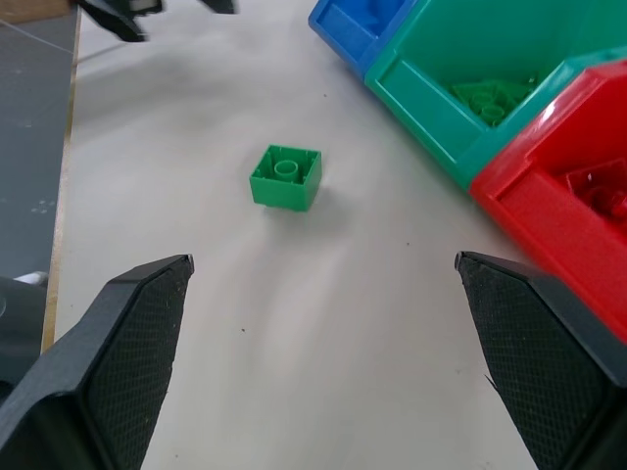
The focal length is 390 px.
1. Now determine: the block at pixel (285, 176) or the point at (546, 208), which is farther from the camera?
The block at pixel (285, 176)
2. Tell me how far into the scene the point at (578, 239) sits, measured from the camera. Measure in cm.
15.2 cm
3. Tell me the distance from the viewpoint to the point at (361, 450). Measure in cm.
14.2 cm
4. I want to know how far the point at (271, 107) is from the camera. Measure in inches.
12.1 in
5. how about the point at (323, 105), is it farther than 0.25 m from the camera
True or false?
True
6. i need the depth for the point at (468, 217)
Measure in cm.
21.5 cm
